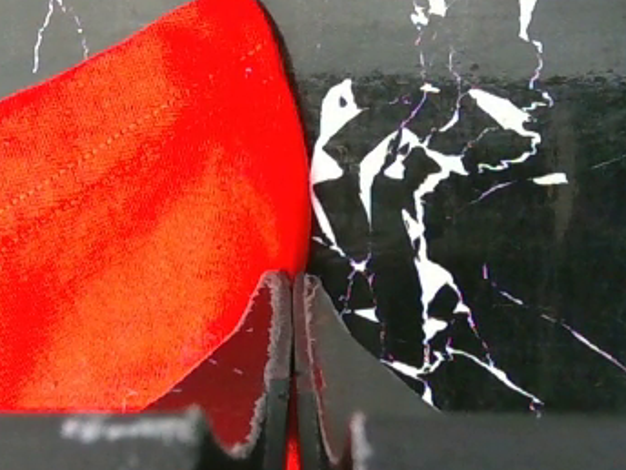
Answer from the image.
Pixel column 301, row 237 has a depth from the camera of 15 centimetres.
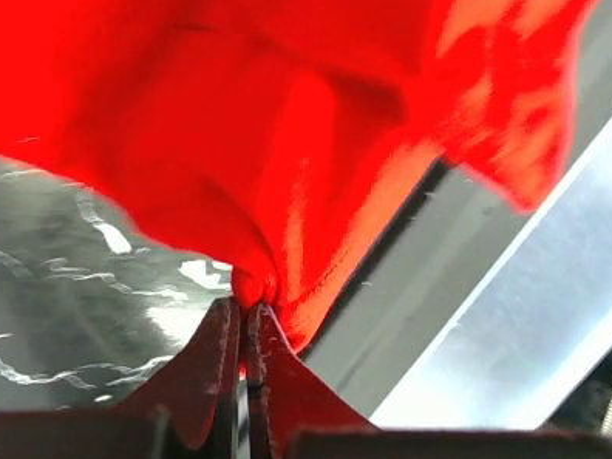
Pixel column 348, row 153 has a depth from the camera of 14 centimetres.
